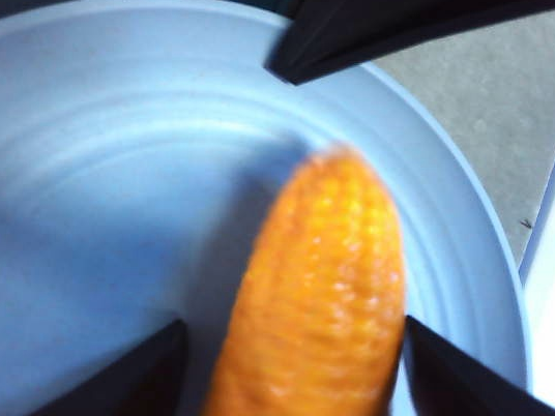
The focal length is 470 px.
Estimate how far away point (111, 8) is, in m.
0.109
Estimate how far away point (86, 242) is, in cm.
12.6
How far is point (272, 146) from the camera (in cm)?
14.7
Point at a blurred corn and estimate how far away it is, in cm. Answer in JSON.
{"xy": [314, 312], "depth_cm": 10.7}
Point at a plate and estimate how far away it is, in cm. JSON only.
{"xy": [82, 176], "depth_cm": 12.6}
